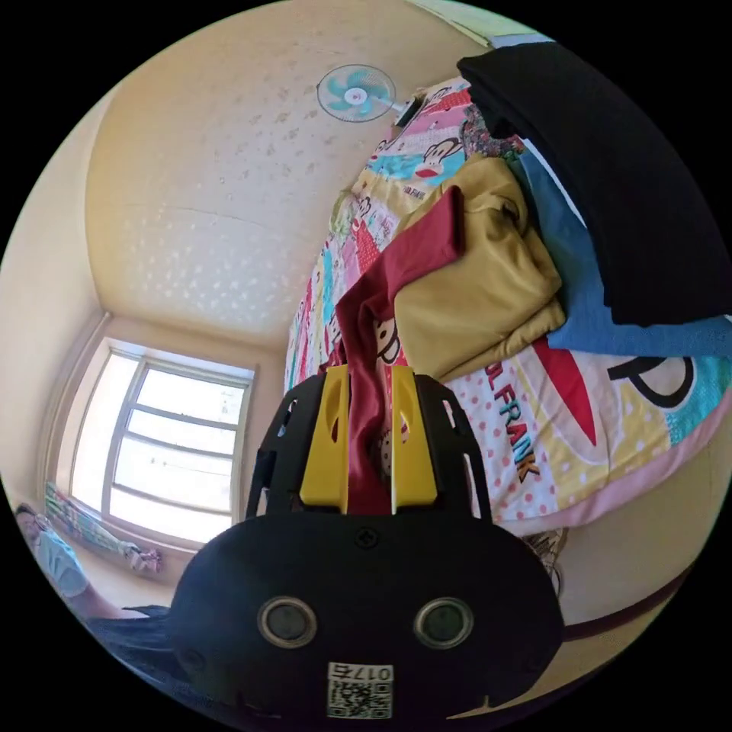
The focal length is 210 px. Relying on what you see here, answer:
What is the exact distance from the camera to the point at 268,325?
2.118 m

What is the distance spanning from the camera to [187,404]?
1.767 m

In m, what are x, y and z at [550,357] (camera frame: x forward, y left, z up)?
(0.167, -0.184, 0.016)

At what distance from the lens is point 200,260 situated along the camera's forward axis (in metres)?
1.355

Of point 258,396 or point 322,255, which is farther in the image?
point 258,396

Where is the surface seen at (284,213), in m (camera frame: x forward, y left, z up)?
(1.224, 0.602, 1.150)

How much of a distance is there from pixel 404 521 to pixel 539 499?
0.208 metres

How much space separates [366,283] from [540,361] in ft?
1.296

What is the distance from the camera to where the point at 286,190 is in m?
1.080

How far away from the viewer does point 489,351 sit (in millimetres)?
227

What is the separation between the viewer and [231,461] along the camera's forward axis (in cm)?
173.9

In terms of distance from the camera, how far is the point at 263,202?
1116 millimetres

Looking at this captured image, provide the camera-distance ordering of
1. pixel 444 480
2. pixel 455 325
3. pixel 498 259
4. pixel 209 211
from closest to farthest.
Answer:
pixel 444 480 → pixel 498 259 → pixel 455 325 → pixel 209 211

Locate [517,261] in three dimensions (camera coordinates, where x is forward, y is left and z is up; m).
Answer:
(0.157, -0.143, 0.106)

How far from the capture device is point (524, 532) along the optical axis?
0.531 ft

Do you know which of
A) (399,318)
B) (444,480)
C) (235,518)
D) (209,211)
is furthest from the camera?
(235,518)

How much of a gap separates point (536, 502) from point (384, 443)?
0.253 metres

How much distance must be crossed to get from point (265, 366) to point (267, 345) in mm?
264

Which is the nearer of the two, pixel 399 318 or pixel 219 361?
pixel 399 318

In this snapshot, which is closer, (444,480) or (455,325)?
(444,480)

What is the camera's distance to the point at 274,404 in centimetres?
201.3

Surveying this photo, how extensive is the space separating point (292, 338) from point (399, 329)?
1.431m

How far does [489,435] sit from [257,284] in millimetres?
2056
